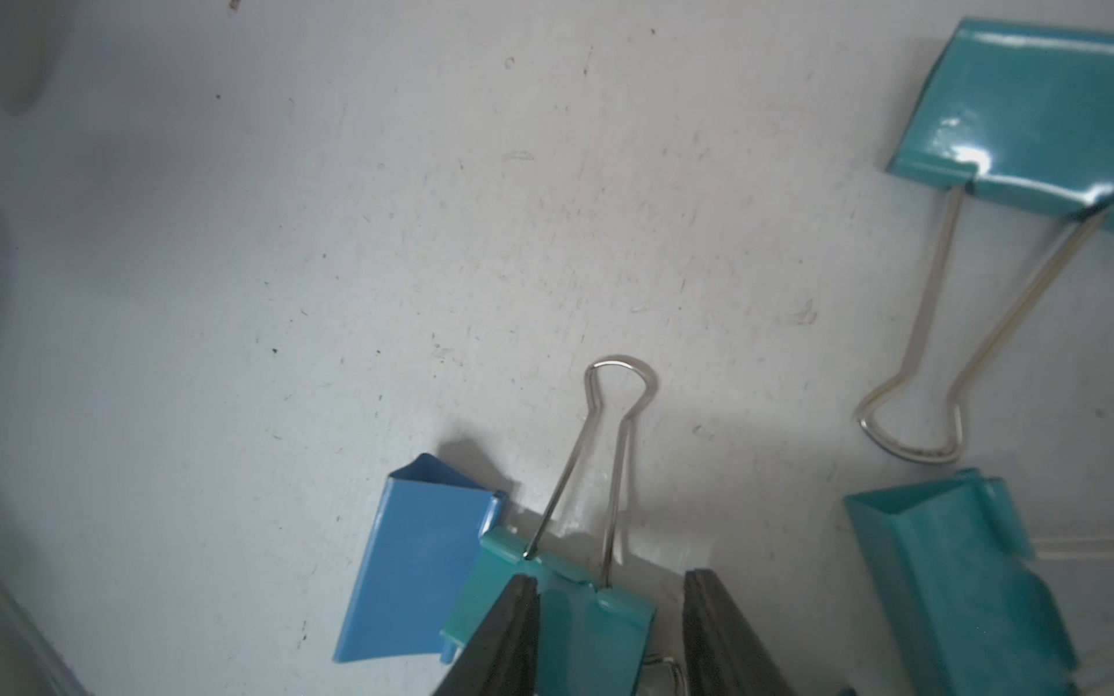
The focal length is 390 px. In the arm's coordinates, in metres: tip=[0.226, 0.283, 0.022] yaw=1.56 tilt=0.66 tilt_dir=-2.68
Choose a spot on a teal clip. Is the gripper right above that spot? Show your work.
Teal clip: at (590, 621)
Where the gripper would land: (593, 579)
Offset right in the picture ≈ 0.000 m
Offset up in the picture ≈ -0.007 m
Picture right, in the arm's axes = (cos(yaw), sin(yaw)) = (cos(1.56), sin(1.56)) = (0.011, 1.000)
Picture up, in the arm's axes = (-sin(yaw), cos(yaw)) = (-1.000, 0.011)
Move = offset right × picture right + offset up × picture up = 0.000 × (0.011, 1.000) + (-0.007) × (-1.000, 0.011) = (0.007, 0.000) m
Goal = tip + move = (0.226, 0.283) + (0.007, 0.000) = (0.233, 0.283) m
Distance to move = √(0.007² + 0.000²) = 0.007 m
Lined up (within 0.02 m)? 0.007 < 0.02, so yes
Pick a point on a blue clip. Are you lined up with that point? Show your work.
Blue clip: at (416, 565)
Where the gripper would land: (593, 579)
Offset right in the picture ≈ -0.046 m
Offset up in the picture ≈ 0.001 m
Picture right, in the arm's axes = (cos(yaw), sin(yaw)) = (cos(1.56), sin(1.56)) = (0.011, 1.000)
Picture up, in the arm's axes = (-sin(yaw), cos(yaw)) = (-1.000, 0.011)
Move = offset right × picture right + offset up × picture up = -0.046 × (0.011, 1.000) + 0.001 × (-1.000, 0.011) = (-0.002, -0.046) m
Goal = tip + move = (0.226, 0.283) + (-0.002, -0.046) = (0.224, 0.237) m
Distance to move = √((-0.002)² + (-0.046)²) = 0.046 m
Lined up (within 0.02 m)? 0.046 ≥ 0.02, so no
